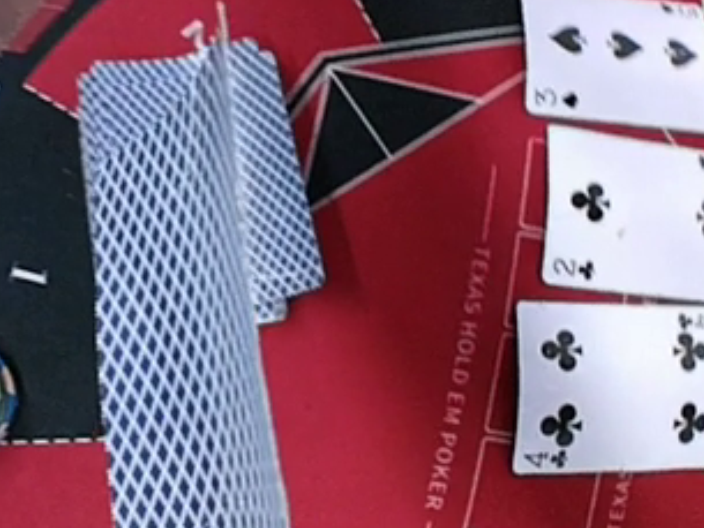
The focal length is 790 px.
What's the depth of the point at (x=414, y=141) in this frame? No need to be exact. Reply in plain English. From the viewpoint of this photo, the point at (x=414, y=141) is 11 in away.
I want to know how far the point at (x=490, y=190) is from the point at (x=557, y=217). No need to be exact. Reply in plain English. The Euclidean distance from the point at (x=490, y=190) to the point at (x=557, y=217) measures 1 in.
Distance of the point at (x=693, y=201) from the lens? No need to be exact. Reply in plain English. From the viewpoint of this photo, the point at (x=693, y=201) is 11 in away.
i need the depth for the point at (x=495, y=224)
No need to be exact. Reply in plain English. The point at (x=495, y=224) appears at a camera distance of 11 in.
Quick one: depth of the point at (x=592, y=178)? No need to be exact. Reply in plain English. The estimated depth of the point at (x=592, y=178) from the camera is 11 in.
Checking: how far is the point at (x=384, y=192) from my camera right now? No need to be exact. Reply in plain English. Seen from the camera, the point at (x=384, y=192) lies at a depth of 11 in.
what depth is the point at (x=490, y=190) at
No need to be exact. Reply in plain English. The range from the camera to the point at (x=490, y=190) is 11 in.
